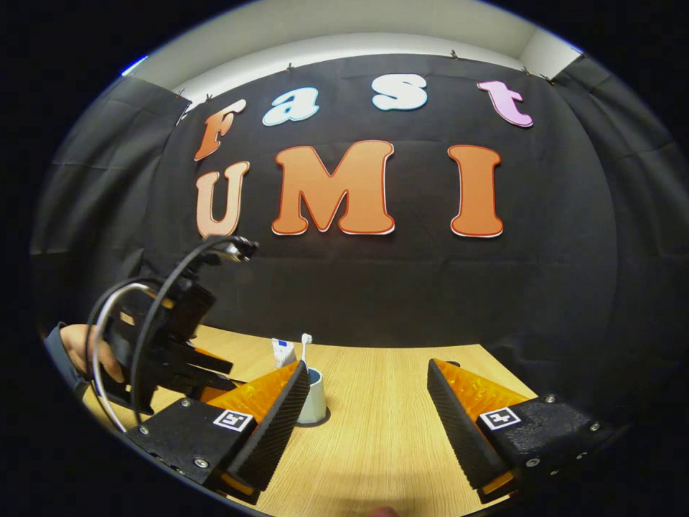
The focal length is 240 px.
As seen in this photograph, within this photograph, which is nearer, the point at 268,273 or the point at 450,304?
the point at 450,304

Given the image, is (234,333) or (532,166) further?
(234,333)

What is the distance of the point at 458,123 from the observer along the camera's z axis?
1.618 ft

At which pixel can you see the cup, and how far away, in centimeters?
(315, 396), 29.2 centimeters

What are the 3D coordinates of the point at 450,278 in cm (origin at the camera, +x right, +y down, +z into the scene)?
(27.4, 6.0, 55.0)

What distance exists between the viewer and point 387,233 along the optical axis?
0.579m

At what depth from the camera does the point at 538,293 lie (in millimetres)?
473

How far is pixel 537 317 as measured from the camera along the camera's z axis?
0.479m

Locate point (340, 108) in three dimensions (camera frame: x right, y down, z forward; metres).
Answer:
(-0.027, -0.539, 0.585)

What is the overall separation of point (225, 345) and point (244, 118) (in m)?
0.931

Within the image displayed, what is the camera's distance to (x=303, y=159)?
0.621 m

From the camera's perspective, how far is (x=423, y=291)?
57.5 centimetres

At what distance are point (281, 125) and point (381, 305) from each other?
73.5 centimetres

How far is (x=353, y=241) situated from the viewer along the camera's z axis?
1.993 ft

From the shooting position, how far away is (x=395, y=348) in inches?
24.15

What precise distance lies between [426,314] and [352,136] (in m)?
0.610

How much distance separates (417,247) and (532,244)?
33.2 centimetres
